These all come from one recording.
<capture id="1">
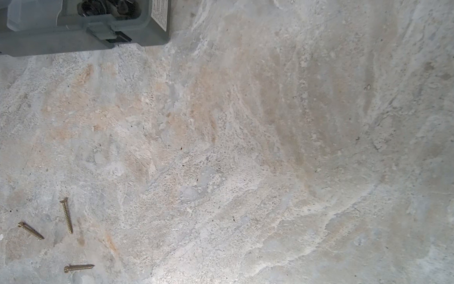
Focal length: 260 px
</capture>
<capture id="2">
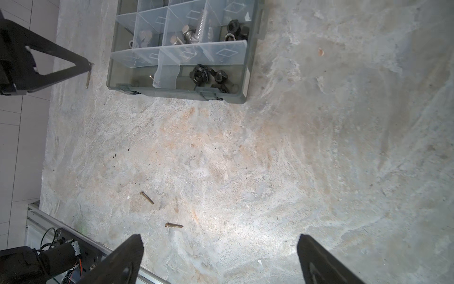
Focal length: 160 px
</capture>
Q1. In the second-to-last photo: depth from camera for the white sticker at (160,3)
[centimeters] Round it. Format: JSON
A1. {"estimate_cm": 26}

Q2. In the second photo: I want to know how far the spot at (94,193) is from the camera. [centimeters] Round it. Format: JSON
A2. {"estimate_cm": 42}

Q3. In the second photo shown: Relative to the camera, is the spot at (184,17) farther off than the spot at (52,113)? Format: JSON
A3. {"estimate": false}

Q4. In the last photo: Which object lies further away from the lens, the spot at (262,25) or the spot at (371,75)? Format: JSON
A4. {"estimate": "spot at (262,25)"}

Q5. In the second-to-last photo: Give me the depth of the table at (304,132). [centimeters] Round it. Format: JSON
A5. {"estimate_cm": 23}

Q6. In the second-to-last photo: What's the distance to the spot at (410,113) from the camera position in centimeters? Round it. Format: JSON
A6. {"estimate_cm": 21}

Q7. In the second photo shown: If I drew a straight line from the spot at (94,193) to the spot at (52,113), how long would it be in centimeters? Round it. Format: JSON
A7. {"estimate_cm": 33}

